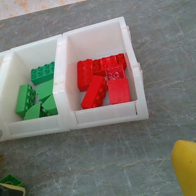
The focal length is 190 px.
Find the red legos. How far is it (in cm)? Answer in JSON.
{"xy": [104, 82], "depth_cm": 32.7}
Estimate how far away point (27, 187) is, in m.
0.294
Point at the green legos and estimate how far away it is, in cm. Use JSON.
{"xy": [45, 89], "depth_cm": 35.8}
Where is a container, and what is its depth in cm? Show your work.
Pixel: (106, 113)
Edges: (59, 78), (140, 67)
Span in pixels = sqrt((140 - 59)^2 + (78 - 67)^2) = 82 px
Actual span ≈ 12.1 cm
Depth = focal length * actual span / span in pixels = 190 * 12.1 / 82 = 28.0 cm
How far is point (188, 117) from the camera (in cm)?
27.7
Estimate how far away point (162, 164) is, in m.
0.252
